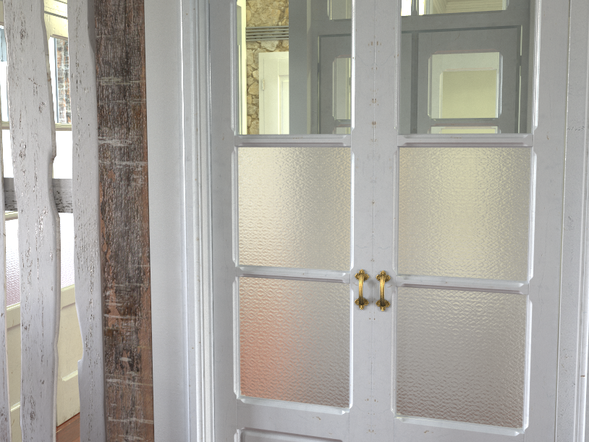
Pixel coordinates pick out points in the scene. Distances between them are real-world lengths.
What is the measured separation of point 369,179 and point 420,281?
0.33 meters

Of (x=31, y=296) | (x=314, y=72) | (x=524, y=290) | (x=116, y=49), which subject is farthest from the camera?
(x=31, y=296)

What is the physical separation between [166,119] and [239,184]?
0.31m

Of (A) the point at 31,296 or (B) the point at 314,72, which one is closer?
(B) the point at 314,72

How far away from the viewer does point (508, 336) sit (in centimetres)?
182

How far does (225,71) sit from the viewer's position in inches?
77.4

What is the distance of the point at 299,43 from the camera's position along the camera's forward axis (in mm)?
1903

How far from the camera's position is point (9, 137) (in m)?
3.06

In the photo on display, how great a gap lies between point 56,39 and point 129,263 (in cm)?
181

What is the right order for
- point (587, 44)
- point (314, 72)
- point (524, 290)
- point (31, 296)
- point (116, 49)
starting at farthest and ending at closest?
1. point (31, 296)
2. point (116, 49)
3. point (314, 72)
4. point (524, 290)
5. point (587, 44)

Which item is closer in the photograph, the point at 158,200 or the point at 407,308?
the point at 407,308

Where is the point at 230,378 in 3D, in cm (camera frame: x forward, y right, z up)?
(209, -21, -51)

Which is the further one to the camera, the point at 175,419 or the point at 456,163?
the point at 175,419

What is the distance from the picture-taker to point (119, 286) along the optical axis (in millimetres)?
2121

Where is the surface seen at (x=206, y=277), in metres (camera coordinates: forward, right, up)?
(2.05, -0.28, -0.18)

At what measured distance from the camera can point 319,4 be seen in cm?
187

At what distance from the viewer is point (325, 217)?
76.5 inches

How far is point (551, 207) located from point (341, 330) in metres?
0.71

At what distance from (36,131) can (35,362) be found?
816 millimetres

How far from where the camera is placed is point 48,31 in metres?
3.26

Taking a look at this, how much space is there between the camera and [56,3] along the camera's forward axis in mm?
3311

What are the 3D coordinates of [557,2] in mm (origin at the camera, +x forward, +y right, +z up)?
(1665, 697, 579)

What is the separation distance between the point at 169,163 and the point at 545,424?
4.41ft
